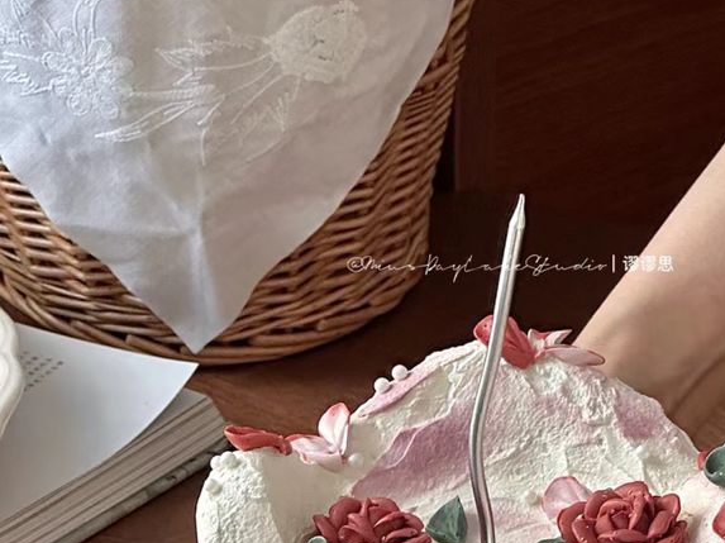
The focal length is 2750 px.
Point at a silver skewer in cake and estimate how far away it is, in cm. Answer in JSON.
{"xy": [490, 379], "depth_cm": 75.9}
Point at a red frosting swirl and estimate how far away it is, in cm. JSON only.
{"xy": [623, 533], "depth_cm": 76.5}
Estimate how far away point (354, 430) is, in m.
0.817
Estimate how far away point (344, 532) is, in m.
0.775
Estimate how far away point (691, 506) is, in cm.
78.9
